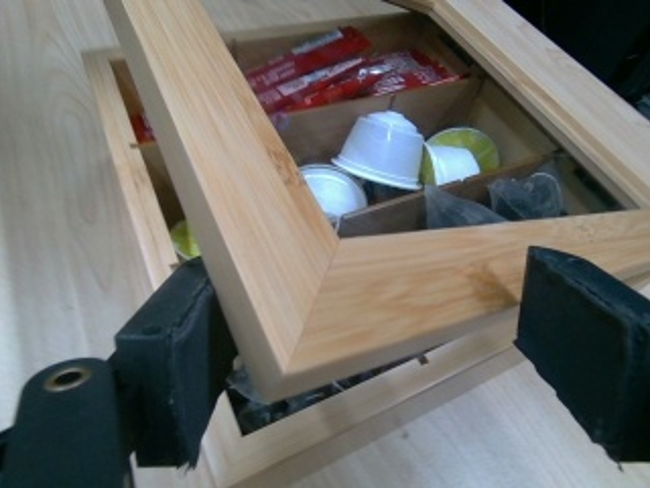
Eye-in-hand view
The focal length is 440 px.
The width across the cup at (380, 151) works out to 4.0 centimetres.
